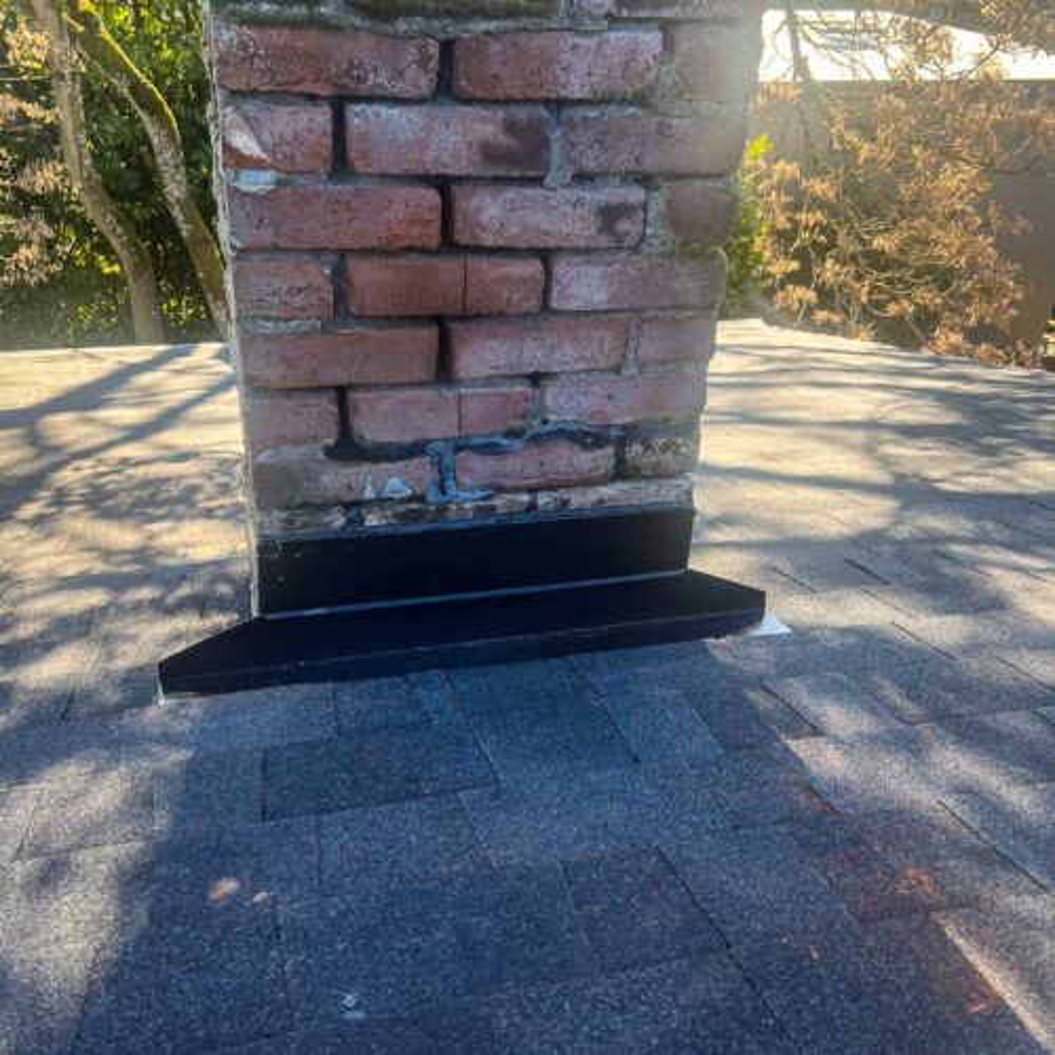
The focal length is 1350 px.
1. The red brick at (323, 62) length?
0.20 m, roughly.
2. Find the depth of the red brick at (323, 62).
Close to 1.22 m.
